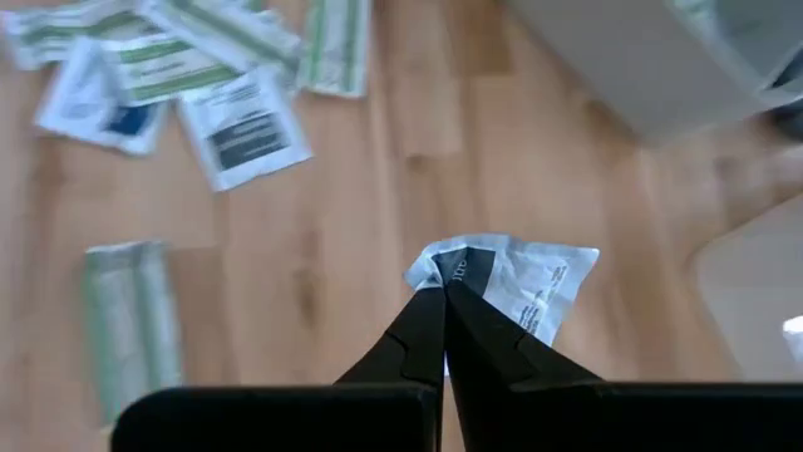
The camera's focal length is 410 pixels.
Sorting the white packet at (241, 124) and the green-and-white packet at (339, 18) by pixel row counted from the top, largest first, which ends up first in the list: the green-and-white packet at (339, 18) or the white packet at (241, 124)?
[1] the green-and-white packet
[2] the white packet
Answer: [2]
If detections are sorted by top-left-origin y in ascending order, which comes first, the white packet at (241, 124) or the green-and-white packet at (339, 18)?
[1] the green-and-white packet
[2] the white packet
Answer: [1]
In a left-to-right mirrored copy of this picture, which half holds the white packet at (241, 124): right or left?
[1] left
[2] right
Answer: [2]
